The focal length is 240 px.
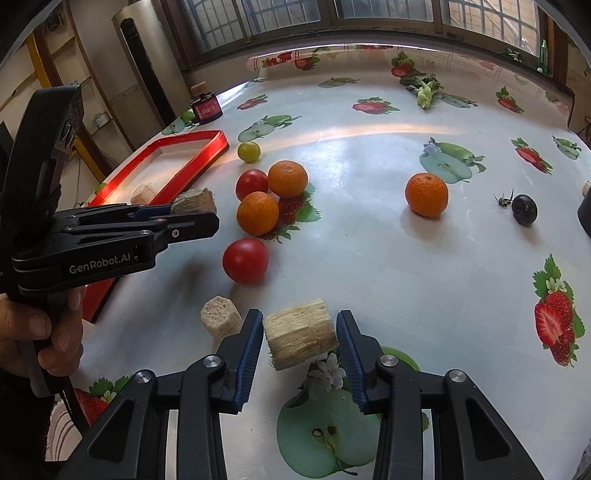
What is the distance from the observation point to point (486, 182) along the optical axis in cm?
18.3

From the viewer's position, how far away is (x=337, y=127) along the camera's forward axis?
29.4cm

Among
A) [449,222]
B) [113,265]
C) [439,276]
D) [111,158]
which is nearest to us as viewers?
[113,265]

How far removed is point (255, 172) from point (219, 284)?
0.343 ft

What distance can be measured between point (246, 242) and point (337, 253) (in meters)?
0.07

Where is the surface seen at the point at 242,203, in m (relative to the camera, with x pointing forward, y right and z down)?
(0.183, -0.041, -0.029)

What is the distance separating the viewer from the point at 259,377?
12.5 cm

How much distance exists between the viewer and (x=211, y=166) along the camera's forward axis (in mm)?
299

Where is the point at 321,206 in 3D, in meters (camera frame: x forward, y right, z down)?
(0.203, 0.023, -0.029)

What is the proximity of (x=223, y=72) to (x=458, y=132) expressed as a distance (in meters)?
1.90

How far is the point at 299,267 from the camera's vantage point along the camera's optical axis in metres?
0.17

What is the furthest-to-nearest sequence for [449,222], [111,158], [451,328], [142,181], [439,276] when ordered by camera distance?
[111,158] → [142,181] → [449,222] → [439,276] → [451,328]

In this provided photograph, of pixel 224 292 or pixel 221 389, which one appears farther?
pixel 224 292

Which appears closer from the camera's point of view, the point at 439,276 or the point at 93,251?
the point at 93,251

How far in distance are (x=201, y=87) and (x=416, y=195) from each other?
1.489 feet

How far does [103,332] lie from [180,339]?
4.33 inches

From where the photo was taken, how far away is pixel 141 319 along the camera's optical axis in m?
0.17

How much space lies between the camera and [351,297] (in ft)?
0.48

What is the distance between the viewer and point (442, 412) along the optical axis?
0.05 meters

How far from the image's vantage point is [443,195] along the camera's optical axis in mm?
153

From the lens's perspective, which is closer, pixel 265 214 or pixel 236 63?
pixel 265 214

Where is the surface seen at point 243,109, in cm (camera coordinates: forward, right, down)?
(43.8, -10.8, -27.4)

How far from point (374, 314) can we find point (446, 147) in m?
0.23
